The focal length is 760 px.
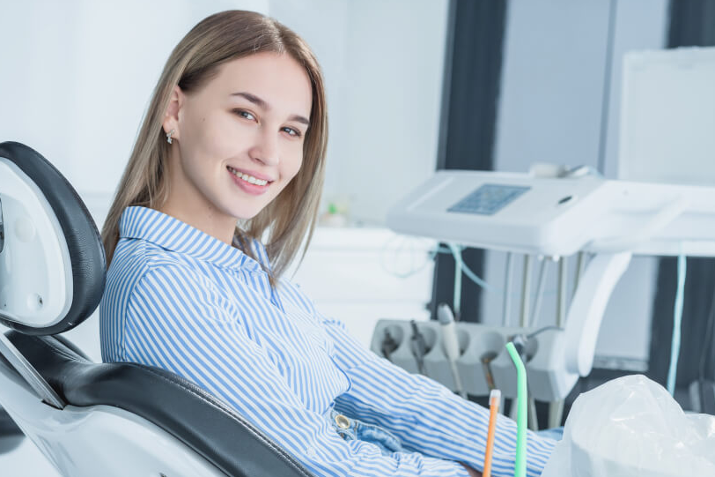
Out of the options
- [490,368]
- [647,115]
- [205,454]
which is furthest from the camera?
[647,115]

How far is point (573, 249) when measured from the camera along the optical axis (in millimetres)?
1586

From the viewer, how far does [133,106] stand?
2.29 metres

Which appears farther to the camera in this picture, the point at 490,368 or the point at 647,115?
the point at 647,115

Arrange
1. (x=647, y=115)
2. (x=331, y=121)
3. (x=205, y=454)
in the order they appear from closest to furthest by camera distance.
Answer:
(x=205, y=454) → (x=647, y=115) → (x=331, y=121)

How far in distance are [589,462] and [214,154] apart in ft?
2.16

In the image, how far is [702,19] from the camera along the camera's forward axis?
122 inches

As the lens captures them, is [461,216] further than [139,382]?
Yes

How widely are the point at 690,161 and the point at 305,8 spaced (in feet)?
6.36

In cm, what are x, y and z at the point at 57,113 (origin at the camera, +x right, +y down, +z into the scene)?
(-82, -34, 208)

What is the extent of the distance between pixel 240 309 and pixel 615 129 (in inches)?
104

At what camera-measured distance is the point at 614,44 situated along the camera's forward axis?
3240 millimetres

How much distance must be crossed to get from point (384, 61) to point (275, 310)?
2.79m

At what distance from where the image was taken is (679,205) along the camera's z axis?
1670mm

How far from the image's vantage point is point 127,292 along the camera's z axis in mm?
898

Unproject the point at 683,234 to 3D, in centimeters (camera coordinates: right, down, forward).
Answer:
(76, -1, 178)

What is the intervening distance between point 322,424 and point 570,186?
0.98 metres

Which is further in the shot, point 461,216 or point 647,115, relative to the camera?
point 647,115

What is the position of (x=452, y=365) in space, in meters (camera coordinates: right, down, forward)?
(0.22, 0.29, 1.77)

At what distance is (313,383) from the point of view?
1.04 metres

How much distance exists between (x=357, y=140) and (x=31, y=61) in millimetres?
1953

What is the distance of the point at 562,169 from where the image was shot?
6.34ft

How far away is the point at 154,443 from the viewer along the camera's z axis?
70 centimetres
